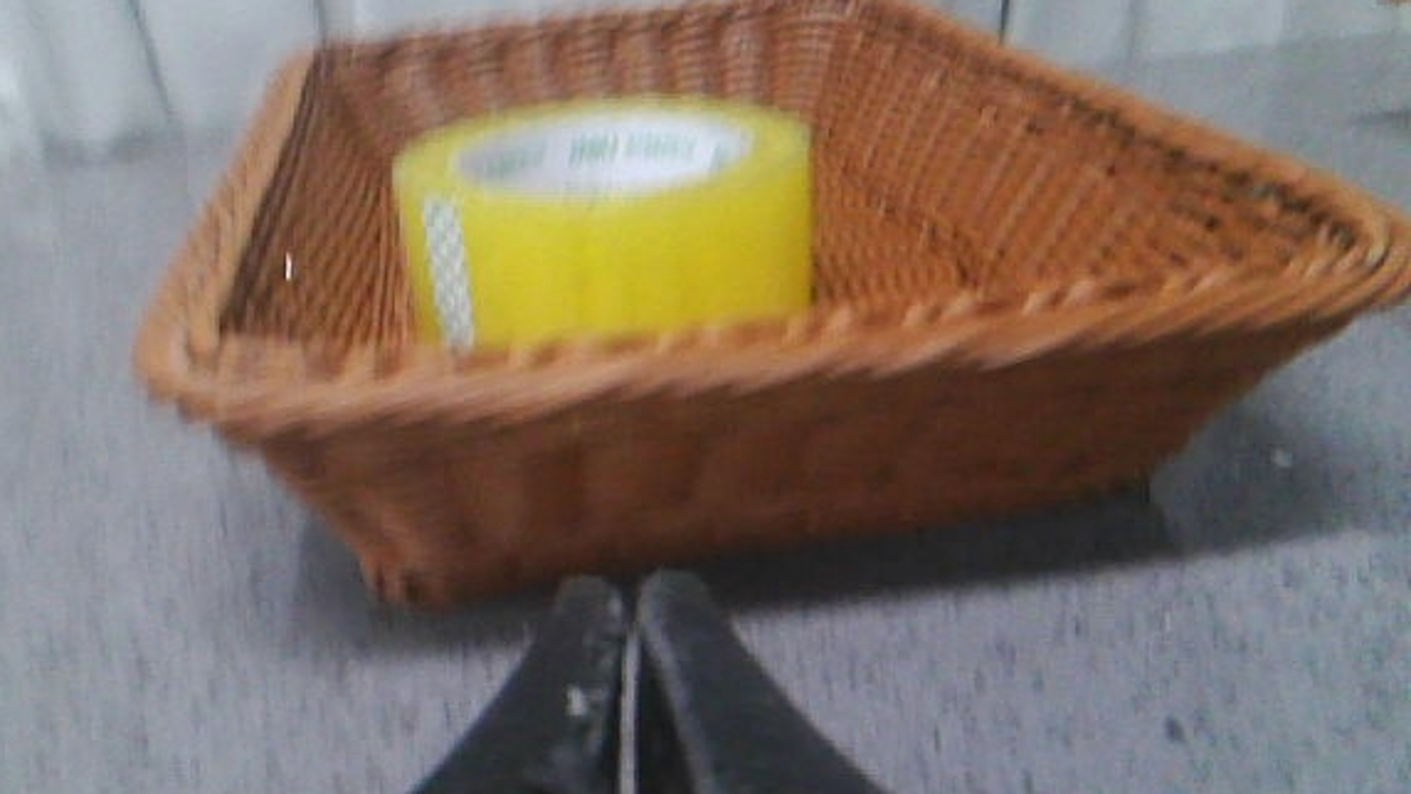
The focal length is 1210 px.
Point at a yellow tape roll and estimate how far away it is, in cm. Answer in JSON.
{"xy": [590, 215], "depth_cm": 27.3}
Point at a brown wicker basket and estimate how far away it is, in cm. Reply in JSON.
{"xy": [1096, 215], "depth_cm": 31.5}
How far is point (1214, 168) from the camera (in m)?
0.281
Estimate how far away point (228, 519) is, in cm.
28.2
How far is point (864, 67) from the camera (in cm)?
46.7
